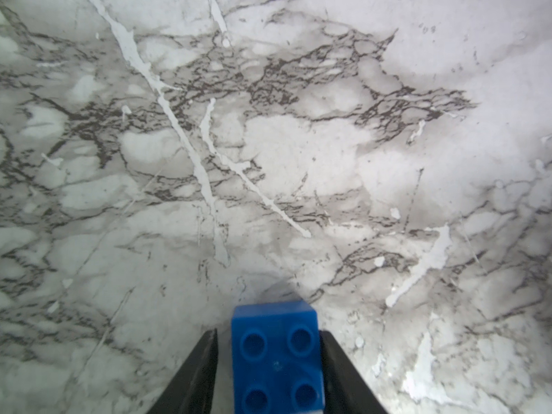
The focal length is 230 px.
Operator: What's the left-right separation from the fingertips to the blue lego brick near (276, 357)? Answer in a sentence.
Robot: The side-to-side move that centers the gripper on the blue lego brick near (276, 357) is 0.4 cm right.
